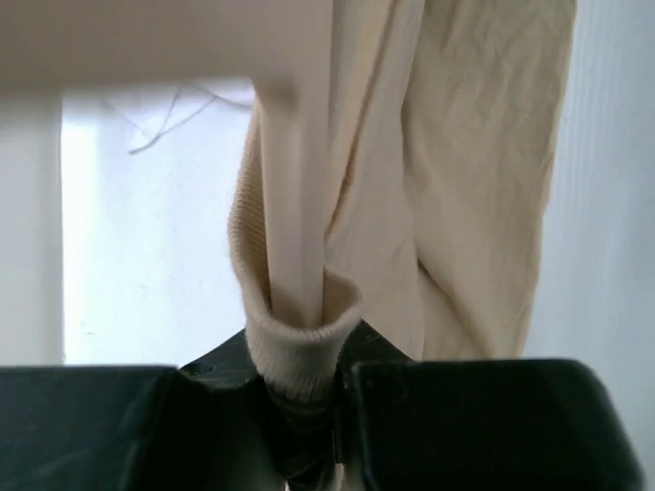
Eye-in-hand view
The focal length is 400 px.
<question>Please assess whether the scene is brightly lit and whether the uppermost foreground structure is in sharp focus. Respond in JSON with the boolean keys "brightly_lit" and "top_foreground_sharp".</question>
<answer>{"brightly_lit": true, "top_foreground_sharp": false}</answer>
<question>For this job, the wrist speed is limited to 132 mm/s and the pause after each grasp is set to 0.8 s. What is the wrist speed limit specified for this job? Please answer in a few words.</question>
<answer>132 mm/s</answer>
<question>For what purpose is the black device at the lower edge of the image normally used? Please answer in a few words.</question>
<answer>Grasping and holding objects</answer>
<question>how far the t-shirt seen at (481, 153) from point (386, 373)
Roughly is fine.</question>
<answer>0.28 metres</answer>
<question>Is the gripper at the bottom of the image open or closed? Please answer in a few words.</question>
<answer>Closed, pinching beige fabric</answer>
<question>what is distance of the t-shirt seen at (481, 153) to the camera
Roughly is fine.</question>
<answer>0.28 metres</answer>
<question>Which is closer to where the photo was taken from, point (613, 226) or point (386, 373)?</question>
<answer>Point (386, 373)</answer>
